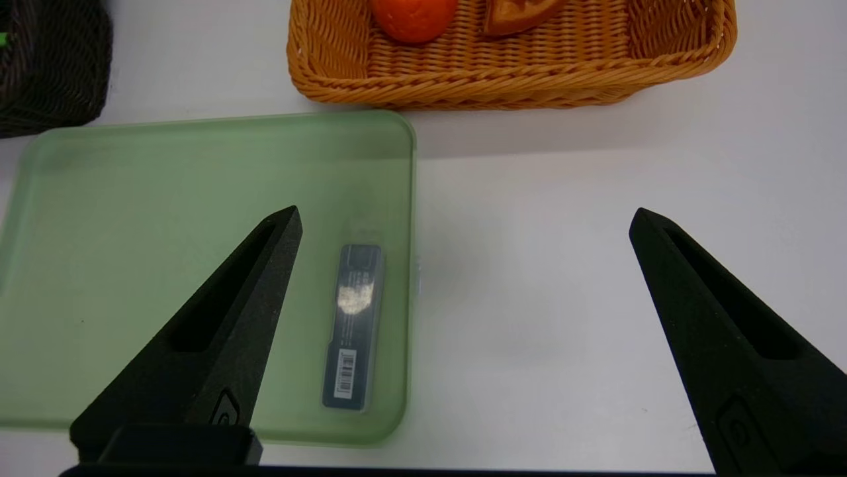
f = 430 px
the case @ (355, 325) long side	121 mm
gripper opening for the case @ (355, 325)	32 mm
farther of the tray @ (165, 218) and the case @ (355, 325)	the tray
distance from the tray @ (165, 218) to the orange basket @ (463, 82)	287 mm
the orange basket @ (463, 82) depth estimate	284 mm
